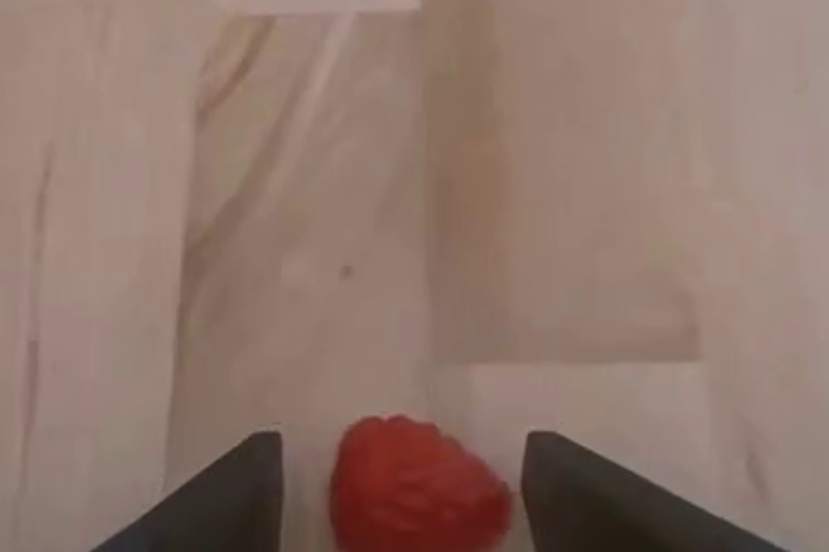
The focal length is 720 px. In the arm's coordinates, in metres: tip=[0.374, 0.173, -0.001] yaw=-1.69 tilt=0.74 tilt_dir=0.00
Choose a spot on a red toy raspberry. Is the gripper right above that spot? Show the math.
Red toy raspberry: pixel (414, 495)
Where the gripper would land: (414, 454)
Error right in the image ≈ 0.000 m
Error up in the image ≈ -0.007 m
Image right, in the arm's axes = (cos(yaw), sin(yaw)) = (cos(-1.69), sin(-1.69)) = (-0.119, -0.993)
Image up, in the arm's axes = (-sin(yaw), cos(yaw)) = (0.993, -0.119)
Move = error right * image right + error up * image up = 0.000 * (-0.119, -0.993) + (-0.007) * (0.993, -0.119) = (-0.007, 0.001) m
Target = tip + move = (0.374, 0.173) + (-0.007, 0.001) = (0.367, 0.174) m
Distance to move = sqrt((-0.007)^2 + 0.001^2) = 0.007 m
Lined up (within 0.02 m)? 0.007 < 0.02, so yes
